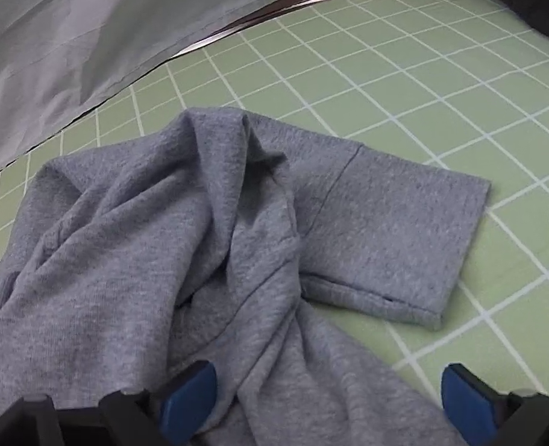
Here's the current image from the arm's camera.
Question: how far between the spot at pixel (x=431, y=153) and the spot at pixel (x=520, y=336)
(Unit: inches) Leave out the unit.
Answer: 4.7

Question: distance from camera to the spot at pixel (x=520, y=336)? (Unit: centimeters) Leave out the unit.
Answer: 16.3

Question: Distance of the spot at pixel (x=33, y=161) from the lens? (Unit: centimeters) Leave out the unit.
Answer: 36.9

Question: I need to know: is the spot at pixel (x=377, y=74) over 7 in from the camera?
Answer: yes

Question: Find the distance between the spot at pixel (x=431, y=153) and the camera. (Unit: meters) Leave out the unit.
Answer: 0.244

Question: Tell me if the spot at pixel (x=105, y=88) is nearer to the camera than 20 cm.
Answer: no

